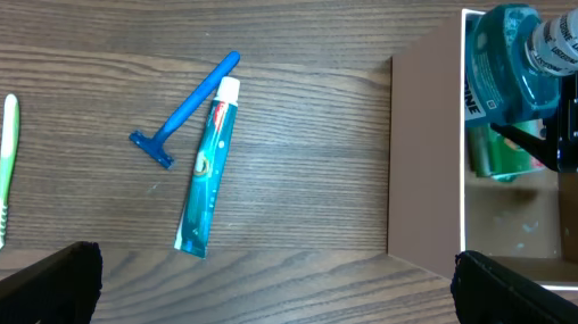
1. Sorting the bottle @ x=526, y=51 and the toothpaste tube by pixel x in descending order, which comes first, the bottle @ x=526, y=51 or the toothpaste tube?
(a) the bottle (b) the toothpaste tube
a
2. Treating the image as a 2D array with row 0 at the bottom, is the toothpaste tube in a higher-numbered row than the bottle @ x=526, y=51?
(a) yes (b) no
b
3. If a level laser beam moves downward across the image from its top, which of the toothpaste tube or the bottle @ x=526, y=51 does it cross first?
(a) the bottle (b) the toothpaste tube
a
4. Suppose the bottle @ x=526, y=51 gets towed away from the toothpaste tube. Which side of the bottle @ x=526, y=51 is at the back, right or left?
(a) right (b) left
b
